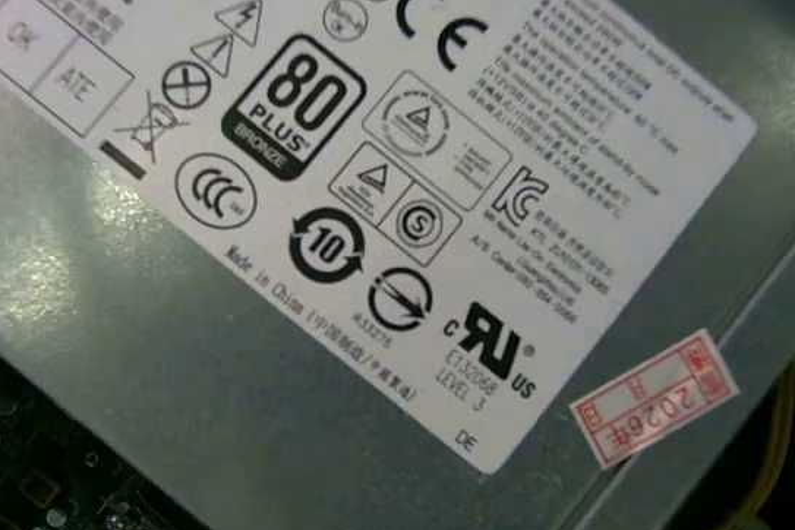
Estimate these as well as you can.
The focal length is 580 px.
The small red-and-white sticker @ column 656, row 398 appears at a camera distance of 5.4 centimeters.
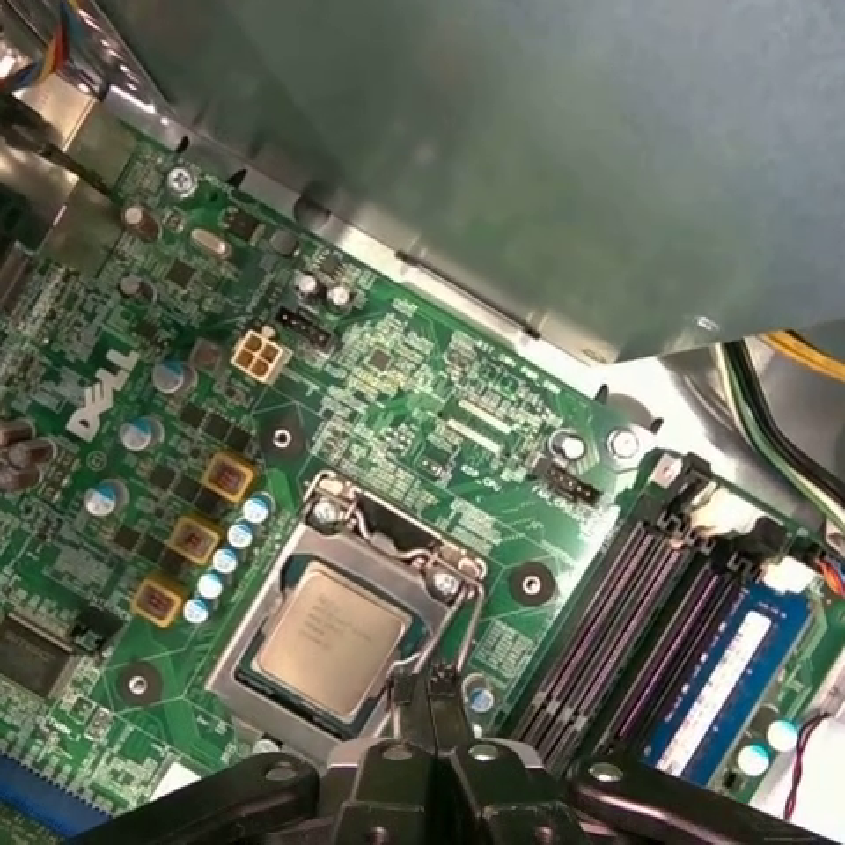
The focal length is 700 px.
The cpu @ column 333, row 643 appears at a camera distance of 17.7 centimeters.
